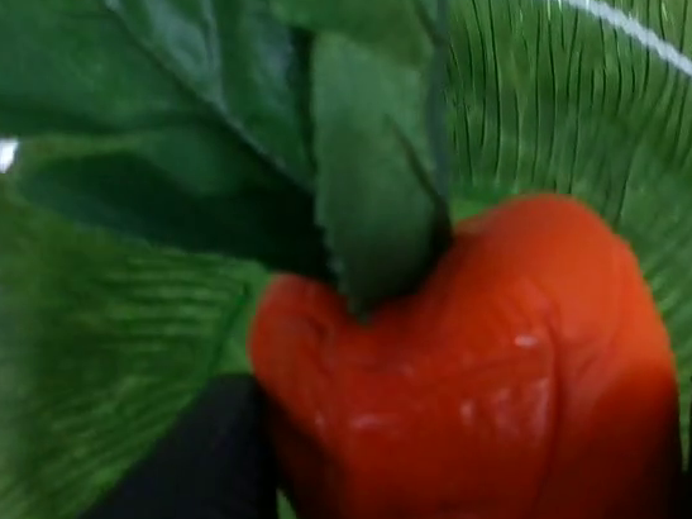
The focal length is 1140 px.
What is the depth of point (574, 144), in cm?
26.5
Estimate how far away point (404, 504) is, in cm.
9.4
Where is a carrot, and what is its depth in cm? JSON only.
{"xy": [476, 438], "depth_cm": 9.3}
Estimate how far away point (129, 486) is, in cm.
9.2
